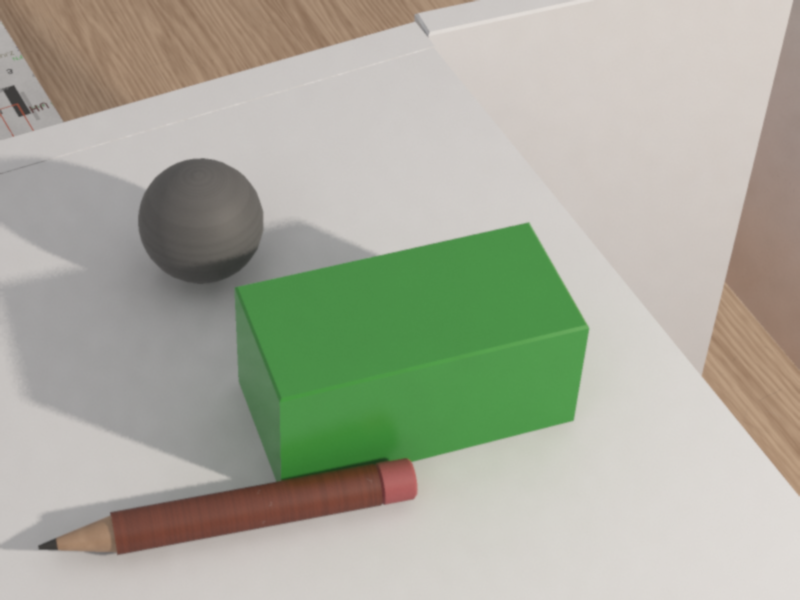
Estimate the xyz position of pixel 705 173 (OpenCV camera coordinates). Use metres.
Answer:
(0.135, -0.056, 0.786)

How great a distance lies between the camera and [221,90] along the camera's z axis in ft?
2.094

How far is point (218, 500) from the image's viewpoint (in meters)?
0.498

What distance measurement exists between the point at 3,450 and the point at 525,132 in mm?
285

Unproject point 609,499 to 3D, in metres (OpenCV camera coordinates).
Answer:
(0.061, 0.058, 0.518)

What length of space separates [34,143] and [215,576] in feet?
0.635

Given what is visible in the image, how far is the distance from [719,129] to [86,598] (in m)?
0.391

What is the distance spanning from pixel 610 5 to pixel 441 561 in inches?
10.90

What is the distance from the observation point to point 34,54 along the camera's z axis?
4.296 feet

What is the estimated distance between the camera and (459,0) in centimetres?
137.4

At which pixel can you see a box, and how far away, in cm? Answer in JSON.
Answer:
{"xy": [409, 353], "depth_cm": 49.7}

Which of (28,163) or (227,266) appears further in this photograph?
(28,163)

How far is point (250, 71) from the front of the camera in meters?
0.646

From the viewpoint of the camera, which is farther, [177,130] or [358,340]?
[177,130]

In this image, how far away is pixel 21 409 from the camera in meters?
0.534

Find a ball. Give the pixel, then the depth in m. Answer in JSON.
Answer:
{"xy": [200, 221], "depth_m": 0.544}

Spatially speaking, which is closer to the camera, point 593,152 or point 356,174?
point 356,174

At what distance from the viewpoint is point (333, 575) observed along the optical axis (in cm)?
49.7

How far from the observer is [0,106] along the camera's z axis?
0.816 meters
